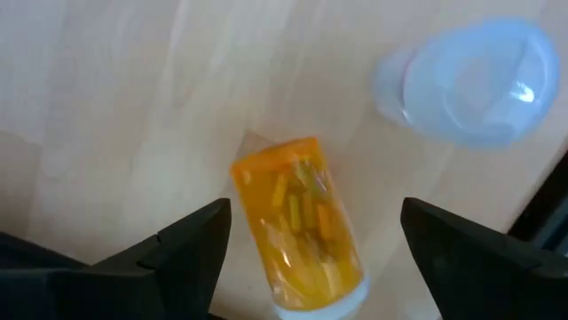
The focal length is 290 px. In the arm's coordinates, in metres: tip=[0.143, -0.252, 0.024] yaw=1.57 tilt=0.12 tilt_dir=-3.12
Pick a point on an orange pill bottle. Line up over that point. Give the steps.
Orange pill bottle: at (301, 226)
Going straight down, the gripper lands at: (313, 212)
Offset right in the picture ~ -0.004 m
Offset up in the picture ~ -0.004 m
Picture right, in the arm's axes = (cos(yaw), sin(yaw)) = (cos(1.57), sin(1.57)) = (0.001, 1.000)
Picture up, in the arm's axes = (-sin(yaw), cos(yaw)) = (-1.000, 0.001)
Move = offset right * picture right + offset up * picture up = -0.004 * (0.001, 1.000) + (-0.004) * (-1.000, 0.001) = (0.004, -0.004) m
New position = tip + move = (0.143, -0.252) + (0.004, -0.004) = (0.147, -0.256) m
Length of the move = sqrt(0.004**2 + (-0.004)**2) = 0.006 m
Lined up before moving (within 0.02 m)? 0.006 < 0.02, so yes
